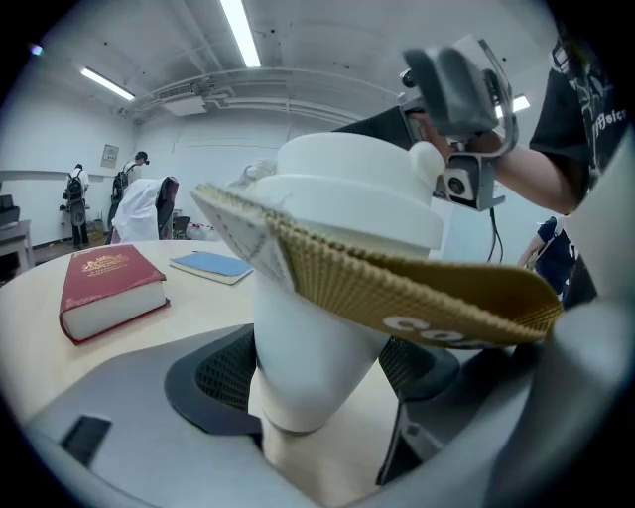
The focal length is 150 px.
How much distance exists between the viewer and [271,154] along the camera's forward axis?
2501 mm

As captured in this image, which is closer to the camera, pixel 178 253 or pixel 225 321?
pixel 225 321

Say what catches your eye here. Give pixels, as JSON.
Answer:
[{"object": "travel cup", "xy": [308, 341]}, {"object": "skewed cardboard sleeve", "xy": [398, 283]}]

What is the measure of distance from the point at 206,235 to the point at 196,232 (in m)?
0.209

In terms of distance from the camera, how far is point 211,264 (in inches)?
13.99

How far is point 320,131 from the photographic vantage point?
250.6 centimetres

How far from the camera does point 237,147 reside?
2.388 meters

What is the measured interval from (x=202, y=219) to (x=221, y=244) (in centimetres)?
276.2

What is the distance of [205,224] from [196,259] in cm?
297.3

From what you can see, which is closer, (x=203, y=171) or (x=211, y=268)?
(x=211, y=268)

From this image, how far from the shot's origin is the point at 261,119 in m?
2.324

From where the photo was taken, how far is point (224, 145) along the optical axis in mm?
2341

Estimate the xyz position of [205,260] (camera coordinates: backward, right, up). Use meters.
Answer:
(-0.374, -0.322, -0.022)

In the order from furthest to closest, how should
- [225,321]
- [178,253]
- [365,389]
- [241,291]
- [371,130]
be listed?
[178,253] → [241,291] → [225,321] → [365,389] → [371,130]

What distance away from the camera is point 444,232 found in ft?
10.184

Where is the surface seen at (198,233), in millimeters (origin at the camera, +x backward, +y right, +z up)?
(-2337, -2186, 356)

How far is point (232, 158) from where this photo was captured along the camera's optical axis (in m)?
2.420

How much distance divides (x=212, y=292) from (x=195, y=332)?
116 millimetres
